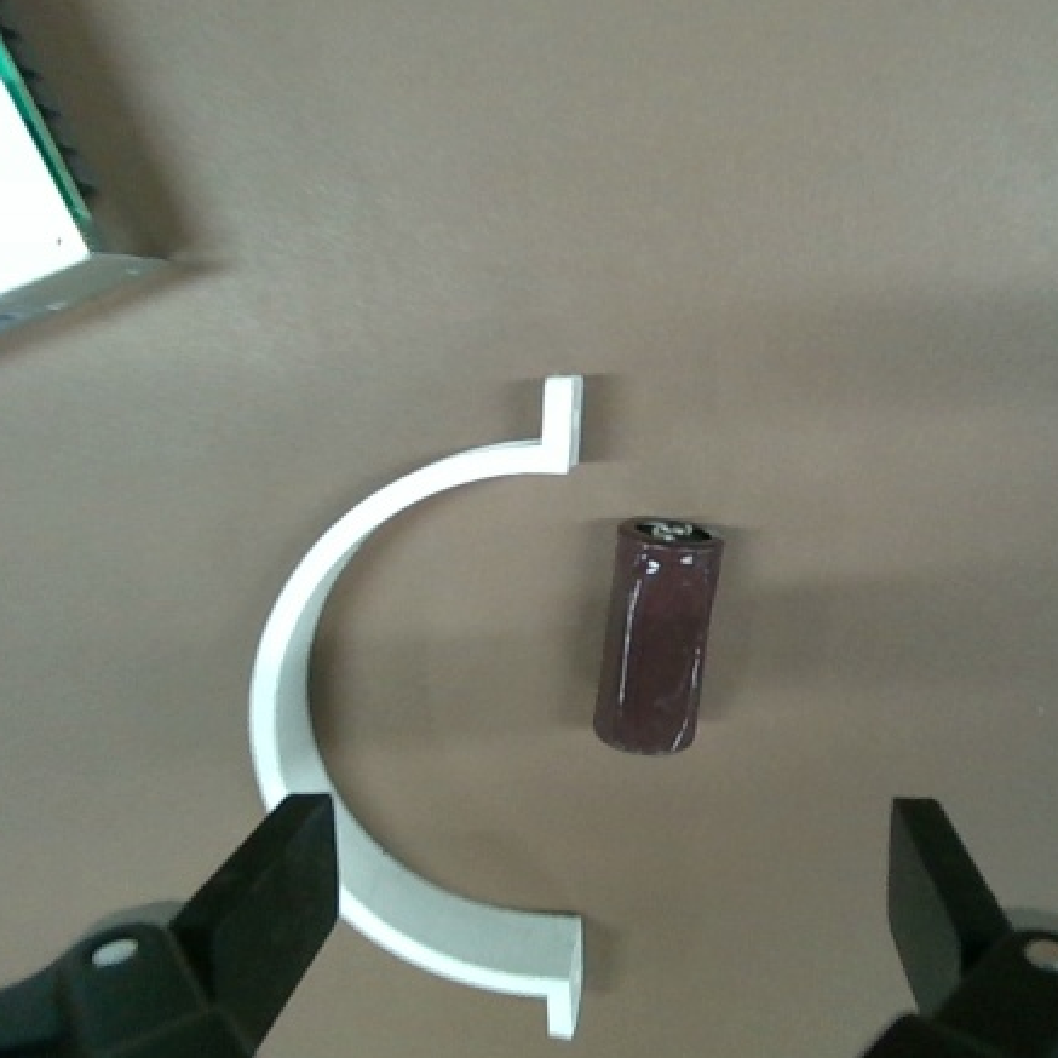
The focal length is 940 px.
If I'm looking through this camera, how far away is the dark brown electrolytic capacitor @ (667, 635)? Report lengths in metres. 0.254 metres.
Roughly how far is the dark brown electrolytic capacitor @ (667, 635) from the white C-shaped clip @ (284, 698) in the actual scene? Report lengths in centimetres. 11.2 centimetres.
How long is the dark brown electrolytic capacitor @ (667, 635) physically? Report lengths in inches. 2.6 inches.
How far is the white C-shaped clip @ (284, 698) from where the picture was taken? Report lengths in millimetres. 266 millimetres.
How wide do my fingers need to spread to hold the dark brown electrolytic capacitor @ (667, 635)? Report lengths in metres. 0.027 metres.
